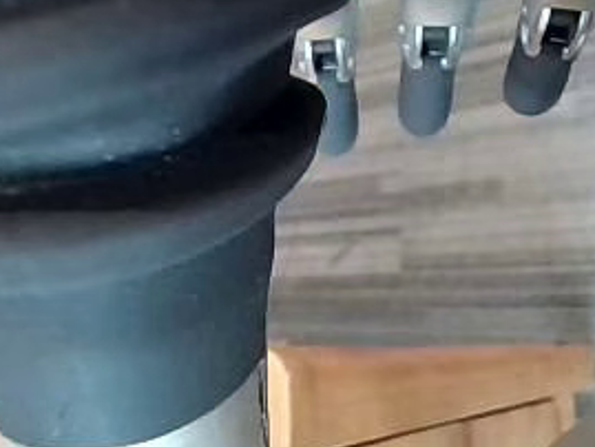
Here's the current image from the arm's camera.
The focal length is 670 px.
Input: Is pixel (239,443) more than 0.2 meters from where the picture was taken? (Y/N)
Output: N
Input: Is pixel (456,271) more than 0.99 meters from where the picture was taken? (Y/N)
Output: N
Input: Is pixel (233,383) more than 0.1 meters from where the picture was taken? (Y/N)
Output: N
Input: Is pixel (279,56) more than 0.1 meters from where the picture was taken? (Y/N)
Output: N
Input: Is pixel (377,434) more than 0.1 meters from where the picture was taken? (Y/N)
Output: Y
